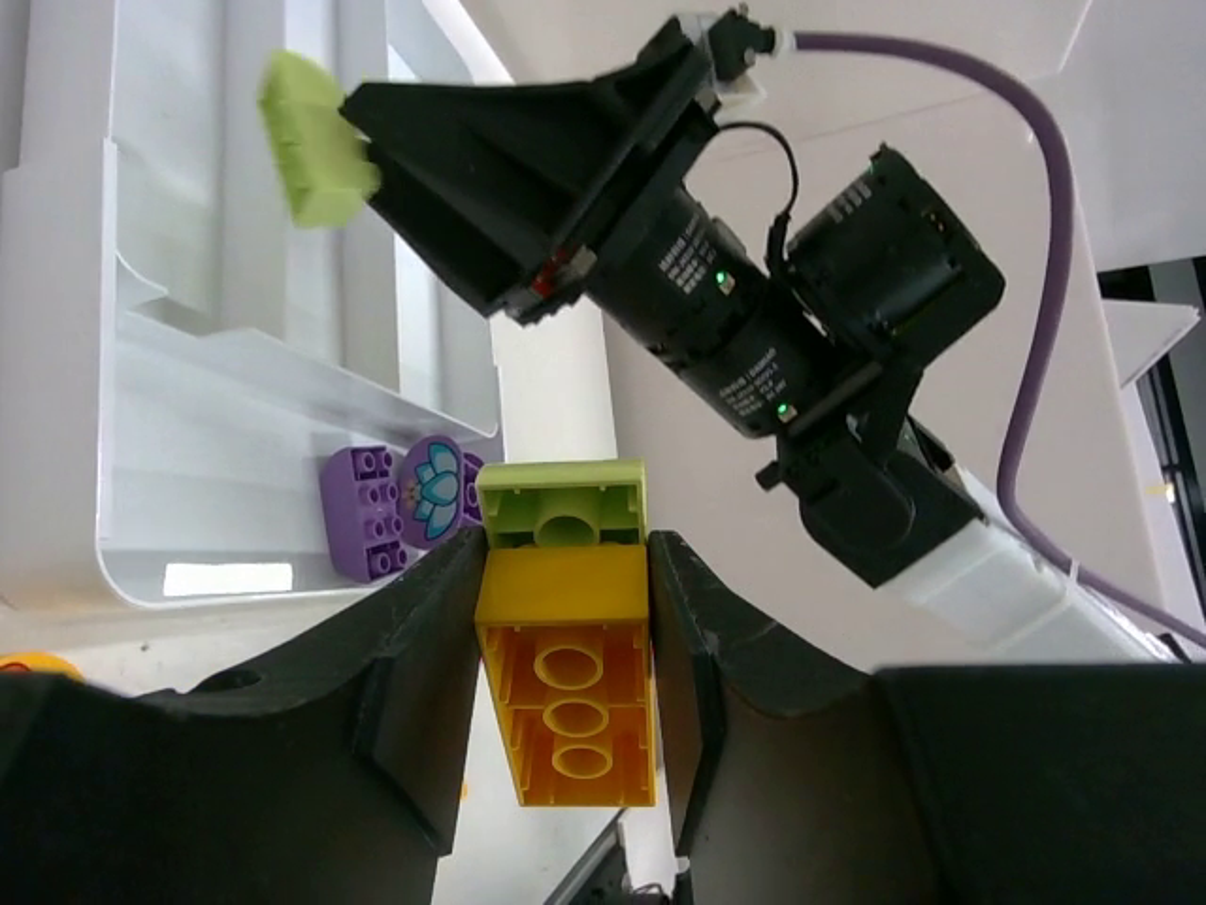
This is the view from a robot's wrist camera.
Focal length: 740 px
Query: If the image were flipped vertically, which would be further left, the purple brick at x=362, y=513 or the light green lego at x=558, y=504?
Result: the purple brick
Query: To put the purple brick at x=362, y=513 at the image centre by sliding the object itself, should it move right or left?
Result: right
